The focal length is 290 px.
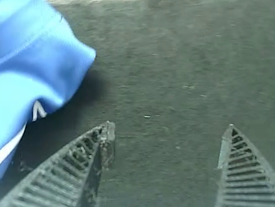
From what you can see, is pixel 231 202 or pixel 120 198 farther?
pixel 120 198

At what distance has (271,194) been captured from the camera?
0.094 metres

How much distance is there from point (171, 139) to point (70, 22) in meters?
0.120

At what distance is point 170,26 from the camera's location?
0.759ft

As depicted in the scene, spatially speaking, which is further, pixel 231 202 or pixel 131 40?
pixel 131 40

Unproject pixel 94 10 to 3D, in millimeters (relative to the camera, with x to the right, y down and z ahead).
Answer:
(-34, -72, 225)

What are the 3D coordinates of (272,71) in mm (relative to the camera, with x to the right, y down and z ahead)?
(107, -26, 239)

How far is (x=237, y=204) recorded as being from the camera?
91 millimetres

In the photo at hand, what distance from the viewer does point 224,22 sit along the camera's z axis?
23.5 cm

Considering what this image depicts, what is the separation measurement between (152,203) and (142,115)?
0.067 metres

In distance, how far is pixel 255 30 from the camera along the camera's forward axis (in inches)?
9.36

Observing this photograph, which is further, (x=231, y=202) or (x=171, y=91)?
(x=171, y=91)

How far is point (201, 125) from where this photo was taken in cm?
23.4

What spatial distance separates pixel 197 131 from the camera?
9.22 inches

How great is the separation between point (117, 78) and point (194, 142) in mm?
78

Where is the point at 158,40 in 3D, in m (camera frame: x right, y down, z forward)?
(0.017, -0.050, 0.230)

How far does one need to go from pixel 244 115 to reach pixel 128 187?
10.6cm

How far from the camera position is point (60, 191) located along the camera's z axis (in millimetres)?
93

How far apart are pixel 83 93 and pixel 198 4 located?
116mm

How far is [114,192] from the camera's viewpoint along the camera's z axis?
22.8 cm

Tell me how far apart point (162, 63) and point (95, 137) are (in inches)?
4.78
